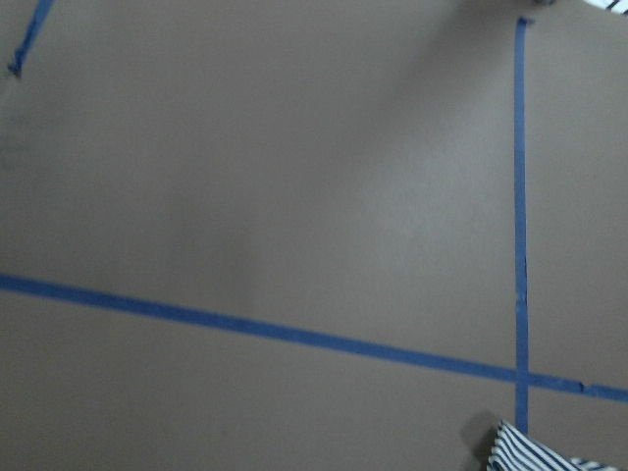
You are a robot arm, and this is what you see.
Depth to pixel (180,129), please. I need it in inches. Just the number.
13.2

does pixel (36,426) sit closer to the lens than pixel (335,236) does
Yes.

Of pixel (522,170) and pixel (103,97), which sits deeper in the scene?
pixel (522,170)

Find the distance between pixel (448,168) and the camera. I need it in inches. Just the number.
14.6

Say the depth of pixel (443,233). I need it in inches. Just the number.
13.7

What is the distance between pixel (448,168) and pixel (443,233), measured point to point (inches)? Just the number.
2.3

